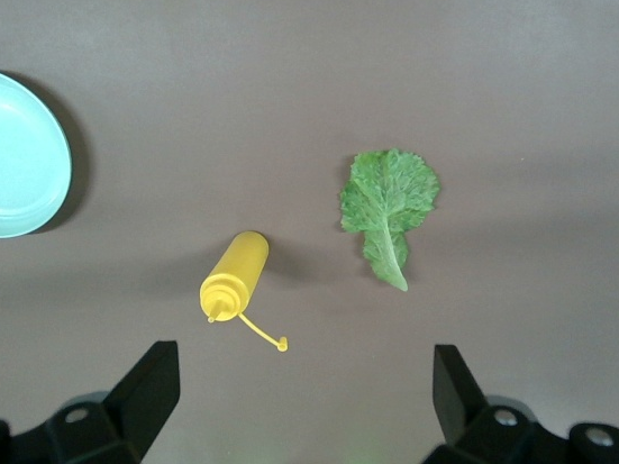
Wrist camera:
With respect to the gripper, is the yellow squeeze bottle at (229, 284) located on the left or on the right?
left
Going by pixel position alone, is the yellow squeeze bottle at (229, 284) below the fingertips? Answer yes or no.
no
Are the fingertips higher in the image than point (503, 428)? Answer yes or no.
yes
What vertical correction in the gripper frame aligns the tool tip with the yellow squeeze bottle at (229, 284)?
down 52 millimetres
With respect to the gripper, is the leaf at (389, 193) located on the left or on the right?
right
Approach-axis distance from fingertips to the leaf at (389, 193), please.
355 millimetres
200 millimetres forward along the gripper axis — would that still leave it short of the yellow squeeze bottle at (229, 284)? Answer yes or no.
yes
